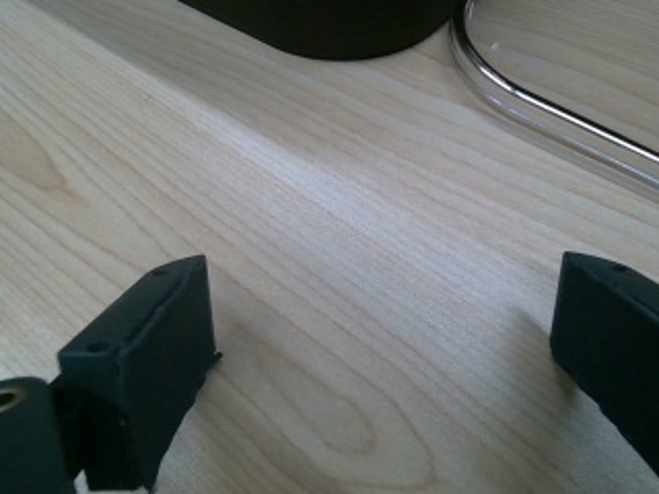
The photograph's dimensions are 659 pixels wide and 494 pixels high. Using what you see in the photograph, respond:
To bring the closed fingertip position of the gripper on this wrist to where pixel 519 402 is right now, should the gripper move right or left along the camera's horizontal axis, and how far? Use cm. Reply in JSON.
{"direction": "right", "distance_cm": 2.9}

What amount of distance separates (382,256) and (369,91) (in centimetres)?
6.0

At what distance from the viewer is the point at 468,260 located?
0.369ft

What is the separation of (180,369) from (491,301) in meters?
0.072

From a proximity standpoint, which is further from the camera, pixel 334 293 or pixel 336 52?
pixel 336 52

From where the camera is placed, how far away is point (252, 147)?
133 millimetres

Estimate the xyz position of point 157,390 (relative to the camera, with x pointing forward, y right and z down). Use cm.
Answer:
(6.6, -2.5, 2.1)

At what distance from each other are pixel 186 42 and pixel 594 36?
143 mm

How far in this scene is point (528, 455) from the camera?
0.296 feet

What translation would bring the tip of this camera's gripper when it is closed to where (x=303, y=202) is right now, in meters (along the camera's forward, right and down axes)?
(0.010, -0.020, -0.019)

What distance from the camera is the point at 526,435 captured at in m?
0.092

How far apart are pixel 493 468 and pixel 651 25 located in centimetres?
16.3

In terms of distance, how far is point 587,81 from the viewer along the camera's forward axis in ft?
0.466

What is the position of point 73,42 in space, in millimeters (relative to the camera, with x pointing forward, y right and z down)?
(158, -89, -72)

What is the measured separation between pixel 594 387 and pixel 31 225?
0.137m

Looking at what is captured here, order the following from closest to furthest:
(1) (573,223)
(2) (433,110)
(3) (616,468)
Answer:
(3) (616,468), (1) (573,223), (2) (433,110)

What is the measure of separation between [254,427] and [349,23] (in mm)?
117

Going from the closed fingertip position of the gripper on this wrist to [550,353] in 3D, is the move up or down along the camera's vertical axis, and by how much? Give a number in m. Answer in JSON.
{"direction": "down", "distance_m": 0.018}

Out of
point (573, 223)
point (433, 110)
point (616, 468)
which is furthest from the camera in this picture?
point (433, 110)

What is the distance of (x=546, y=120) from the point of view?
130 millimetres

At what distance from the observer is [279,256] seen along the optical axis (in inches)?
4.52

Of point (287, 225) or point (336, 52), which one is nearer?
point (287, 225)

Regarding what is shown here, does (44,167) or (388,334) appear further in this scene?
(44,167)

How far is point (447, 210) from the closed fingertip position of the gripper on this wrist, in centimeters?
2.6

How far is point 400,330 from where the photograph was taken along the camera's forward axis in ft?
0.342

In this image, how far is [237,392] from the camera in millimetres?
99

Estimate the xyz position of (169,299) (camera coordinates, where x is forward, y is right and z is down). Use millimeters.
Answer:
(72, -25, 8)
